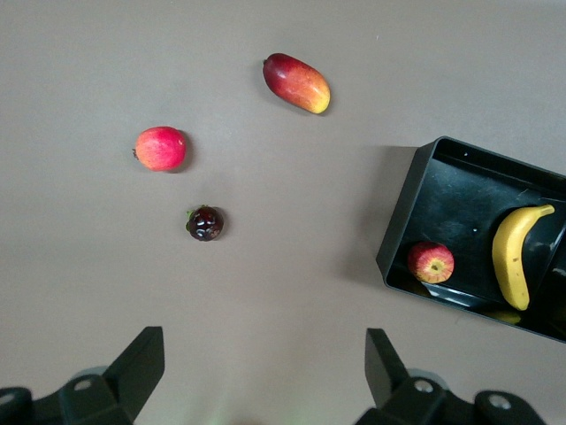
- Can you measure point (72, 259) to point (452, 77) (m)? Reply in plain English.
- The 3D distance between point (72, 259) and point (452, 77) comes to 0.761 metres.
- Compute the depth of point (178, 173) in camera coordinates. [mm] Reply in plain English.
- Point (178, 173) has a depth from the camera of 615 millimetres.
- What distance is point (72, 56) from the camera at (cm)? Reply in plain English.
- Seen from the camera, point (72, 56) lies at a depth of 58.9 centimetres.
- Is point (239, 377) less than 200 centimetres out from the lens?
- Yes
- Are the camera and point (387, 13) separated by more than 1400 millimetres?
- No
